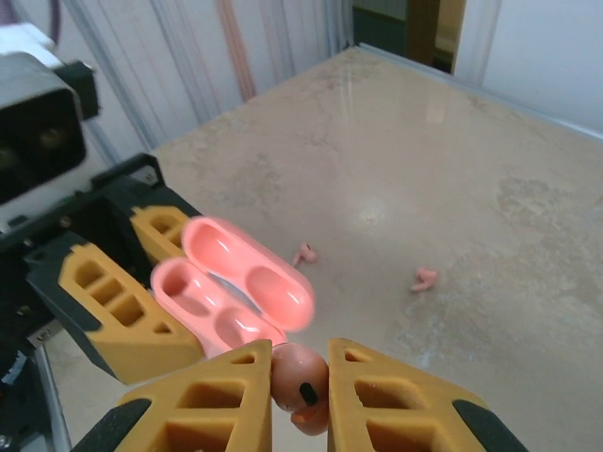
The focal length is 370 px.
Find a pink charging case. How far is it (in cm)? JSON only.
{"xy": [233, 292], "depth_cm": 14.6}
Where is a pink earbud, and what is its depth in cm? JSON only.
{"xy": [306, 254], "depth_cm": 43.7}
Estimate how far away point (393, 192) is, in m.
0.495
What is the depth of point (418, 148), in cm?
54.6
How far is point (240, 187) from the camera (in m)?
0.547
